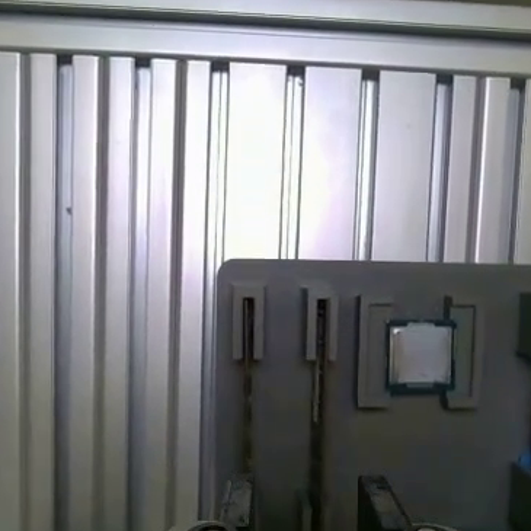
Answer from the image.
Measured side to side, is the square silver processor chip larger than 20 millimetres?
Yes
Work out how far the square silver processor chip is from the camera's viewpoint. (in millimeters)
291 millimetres
